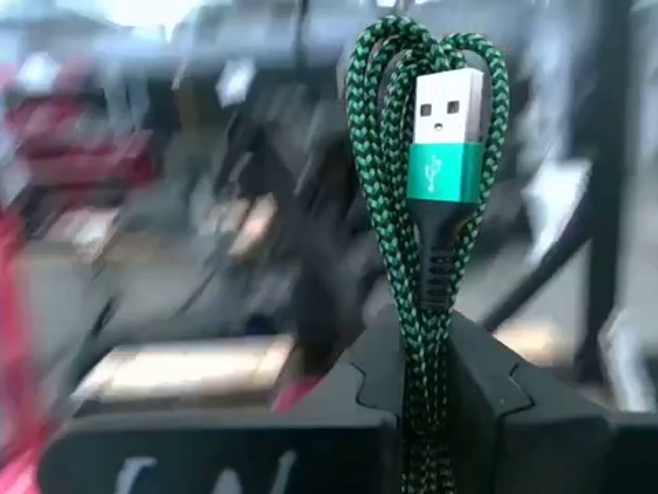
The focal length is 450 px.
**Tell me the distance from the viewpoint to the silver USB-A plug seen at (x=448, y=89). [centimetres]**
8.3 cm.

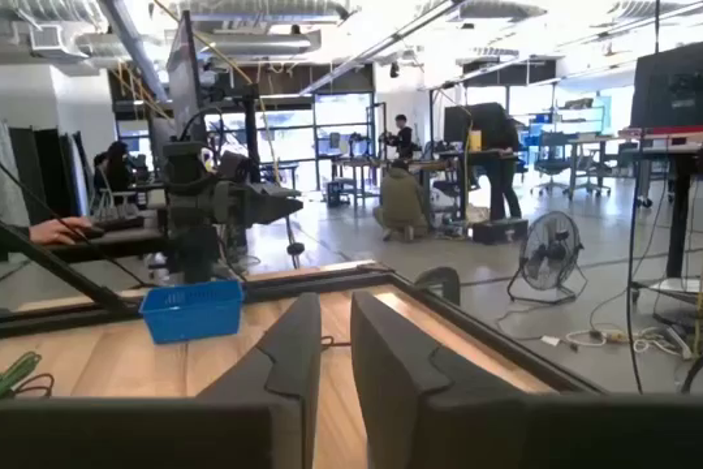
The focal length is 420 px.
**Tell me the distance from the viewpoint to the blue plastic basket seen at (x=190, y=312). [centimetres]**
61.4 cm.

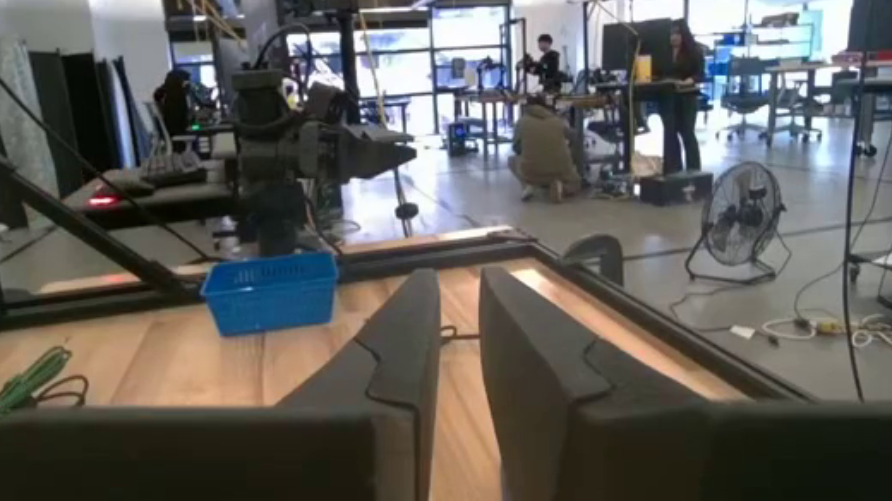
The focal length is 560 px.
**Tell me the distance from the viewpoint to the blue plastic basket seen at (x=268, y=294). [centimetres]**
61.5 cm.

